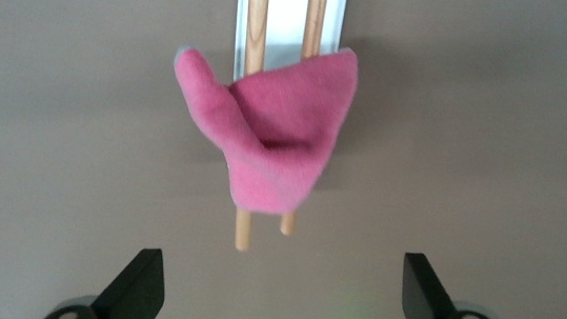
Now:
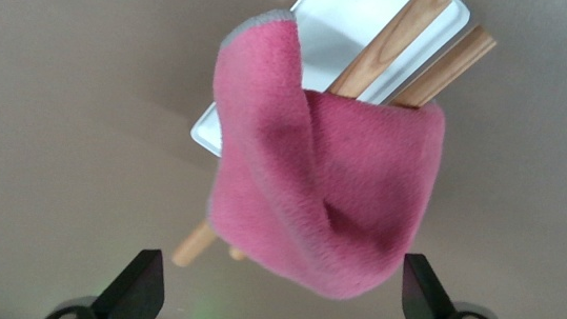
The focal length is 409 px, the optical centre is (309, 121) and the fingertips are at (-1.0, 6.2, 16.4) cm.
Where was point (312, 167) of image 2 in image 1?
[242, 121]
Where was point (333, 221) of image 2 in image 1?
[268, 145]
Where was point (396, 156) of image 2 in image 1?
[301, 90]
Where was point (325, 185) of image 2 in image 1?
[265, 130]
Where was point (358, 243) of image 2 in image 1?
[288, 149]
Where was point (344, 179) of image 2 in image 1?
[275, 120]
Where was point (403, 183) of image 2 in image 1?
[314, 103]
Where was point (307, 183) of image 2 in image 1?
[238, 130]
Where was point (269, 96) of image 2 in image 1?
[197, 94]
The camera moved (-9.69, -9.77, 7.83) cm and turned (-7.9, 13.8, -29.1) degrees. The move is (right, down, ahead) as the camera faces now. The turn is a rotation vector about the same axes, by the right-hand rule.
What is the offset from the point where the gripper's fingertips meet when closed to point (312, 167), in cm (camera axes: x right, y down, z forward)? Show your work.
In image 1: (242, 121)
Lens distortion: small
Corrected for the turn = (242, 121) rotated by (7.9, -13.8, 29.1) degrees = (161, 3)
Disparity in y = 3 − 167 = -164 px
Pixels from centre = 3 − 121 = -118 px
Depth = (focal length × move down − pixels from centre × move ahead) ÷ disparity = (409 × (-9.77) − (-118) × 7.83) ÷ (-164) = (-3995.93 − (-923.94)) ÷ (-164) = -3071.99 ÷ (-164) = 18.7 cm
Right of the camera = (x − centre x) × depth ÷ focal length = (312 − 309) × 18.7 ÷ 409 = 0.1 cm
Down from the camera = (y − centre y) × depth ÷ focal length = (167 − 121) × 18.7 ÷ 409 = 2.1 cm
Offset = (right, down, depth) − fingertips = (0.1, 2.1, 18.7) − (-1.0, 6.2, 16.4) = (1.1, -4.1, 2.3) cm
Would the fingertips close on that exact spot? no
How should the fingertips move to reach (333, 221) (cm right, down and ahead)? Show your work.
In image 1: (268, 145)
Lens distortion: small
Corrected for the turn = (268, 145) rotated by (7.9, -13.8, 29.1) degrees = (175, 40)
Disparity in y = 40 − 221 = -181 px
Pixels from centre = 40 − 121 = -81 px
Depth = (focal length × move down − pixels from centre × move ahead) ÷ disparity = (409 × (-9.77) − (-81) × 7.83) ÷ (-181) = (-3995.93 − (-634.23)) ÷ (-181) = -3361.7 ÷ (-181) = 18.6 cm
Right of the camera = (x − centre x) × depth ÷ focal length = (333 − 309) × 18.6 ÷ 409 = 1.1 cm
Down from the camera = (y − centre y) × depth ÷ focal length = (221 − 121) × 18.6 ÷ 409 = 4.5 cm
Offset = (right, down, depth) − fingertips = (1.1, 4.5, 18.6) − (-1.0, 6.2, 16.4) = (2.1, -1.7, 2.2) cm
Would the fingertips close on that exact spot? no
